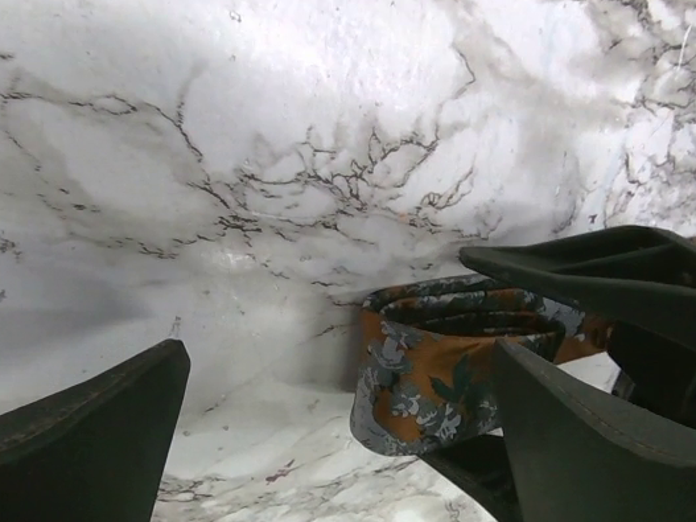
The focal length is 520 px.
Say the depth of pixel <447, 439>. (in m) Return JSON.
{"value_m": 0.191}
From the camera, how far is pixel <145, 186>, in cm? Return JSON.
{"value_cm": 15.1}
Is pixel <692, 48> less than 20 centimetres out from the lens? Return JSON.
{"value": false}
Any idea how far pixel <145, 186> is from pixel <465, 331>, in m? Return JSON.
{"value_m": 0.135}
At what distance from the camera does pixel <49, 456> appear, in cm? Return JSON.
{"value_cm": 8.4}
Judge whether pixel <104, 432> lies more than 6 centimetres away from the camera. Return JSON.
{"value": true}
